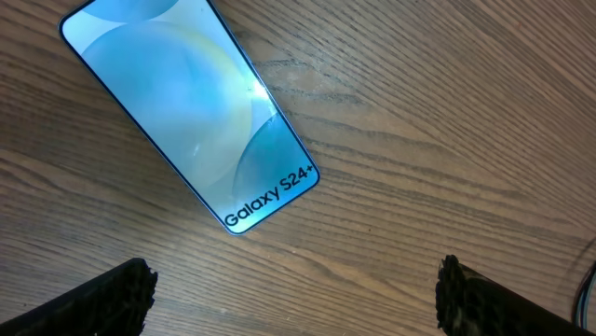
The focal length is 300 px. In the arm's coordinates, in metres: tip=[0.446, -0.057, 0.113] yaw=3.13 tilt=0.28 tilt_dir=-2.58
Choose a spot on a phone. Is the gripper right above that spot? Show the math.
Phone: at (158, 49)
Where the gripper would land: (257, 170)
Error right in the picture ≈ -0.052 m
Error up in the picture ≈ 0.072 m
Picture right, in the arm's axes = (cos(yaw), sin(yaw)) = (cos(3.13), sin(3.13)) = (-1.000, 0.012)
Picture up, in the arm's axes = (-sin(yaw), cos(yaw)) = (-0.012, -1.000)
Move = error right · picture right + error up · picture up = -0.052 · (-1.000, 0.012) + 0.072 · (-0.012, -1.000) = (0.051, -0.073) m
Goal = tip + move = (0.446, -0.057) + (0.051, -0.073) = (0.497, -0.130) m
Length of the move = √(0.051² + (-0.073)²) = 0.089 m
Lined up (within 0.02 m)? 0.089 ≥ 0.02, so no
